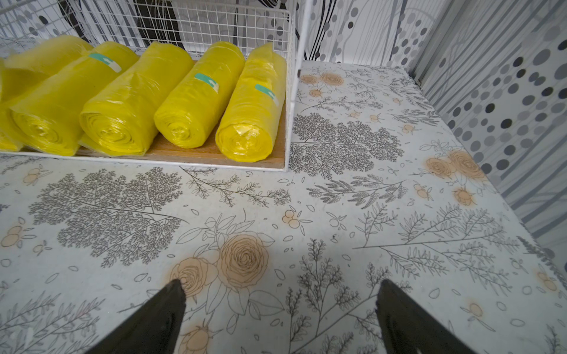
From the current fingertip position, the teal label at pixel 199,76 is reached by moving 82 mm left, 83 mm up and 154 mm forward.
To bring the jaws onto the yellow roll at pixel 187,116 vertically in the wrist view, the gripper should travel 55 mm up.
For the fingertips to be even with the yellow roll at pixel 187,116, the arm must advance 112 mm.
The left/right gap between the gripper fingers and the yellow roll at pixel 187,116 measures 82 mm left.
